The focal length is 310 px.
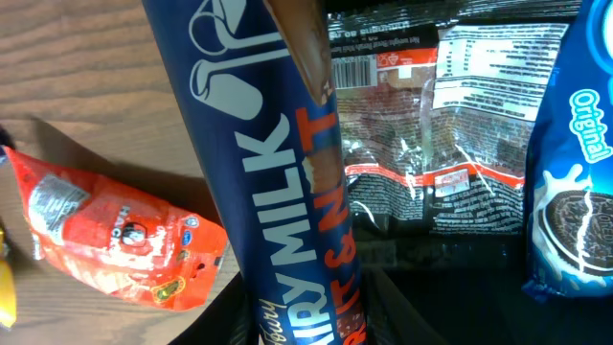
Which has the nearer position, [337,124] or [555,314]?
[337,124]

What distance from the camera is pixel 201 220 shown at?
0.210 meters

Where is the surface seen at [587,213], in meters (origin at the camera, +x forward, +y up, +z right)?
(0.142, -0.019, 0.129)

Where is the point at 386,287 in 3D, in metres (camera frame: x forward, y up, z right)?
(0.078, -0.029, 0.019)

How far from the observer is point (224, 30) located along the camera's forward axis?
2.13 inches

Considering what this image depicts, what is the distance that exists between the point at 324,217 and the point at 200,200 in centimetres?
18.4

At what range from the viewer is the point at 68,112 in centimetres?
22.1

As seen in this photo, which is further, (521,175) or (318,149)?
(521,175)

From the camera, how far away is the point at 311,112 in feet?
0.202

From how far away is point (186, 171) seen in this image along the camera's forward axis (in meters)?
0.224

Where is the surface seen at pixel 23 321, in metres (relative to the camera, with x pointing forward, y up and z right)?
(0.348, -0.167, -0.321)

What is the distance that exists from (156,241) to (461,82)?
20.6 centimetres

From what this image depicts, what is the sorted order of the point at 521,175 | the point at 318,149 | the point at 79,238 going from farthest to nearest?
the point at 79,238, the point at 521,175, the point at 318,149

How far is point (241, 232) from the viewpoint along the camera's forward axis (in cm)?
7.1

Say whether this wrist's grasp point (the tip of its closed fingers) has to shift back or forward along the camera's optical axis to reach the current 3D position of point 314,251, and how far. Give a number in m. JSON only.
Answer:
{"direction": "back", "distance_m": 0.025}

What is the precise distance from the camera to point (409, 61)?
5.90 inches

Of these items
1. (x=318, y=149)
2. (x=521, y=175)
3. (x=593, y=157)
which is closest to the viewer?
(x=318, y=149)

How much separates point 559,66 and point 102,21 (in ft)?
0.801

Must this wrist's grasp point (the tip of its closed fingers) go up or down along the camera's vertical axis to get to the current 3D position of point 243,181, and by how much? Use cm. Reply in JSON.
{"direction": "up", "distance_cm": 3.2}

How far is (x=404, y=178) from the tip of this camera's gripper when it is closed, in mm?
102

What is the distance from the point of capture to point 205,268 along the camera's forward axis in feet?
0.799

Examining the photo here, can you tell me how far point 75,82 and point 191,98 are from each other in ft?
0.681

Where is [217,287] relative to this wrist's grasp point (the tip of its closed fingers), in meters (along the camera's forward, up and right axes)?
(0.169, -0.064, -0.077)

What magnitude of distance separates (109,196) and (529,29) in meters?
0.259

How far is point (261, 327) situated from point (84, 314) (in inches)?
13.62

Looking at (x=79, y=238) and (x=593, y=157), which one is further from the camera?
(x=79, y=238)

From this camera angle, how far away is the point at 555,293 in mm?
165
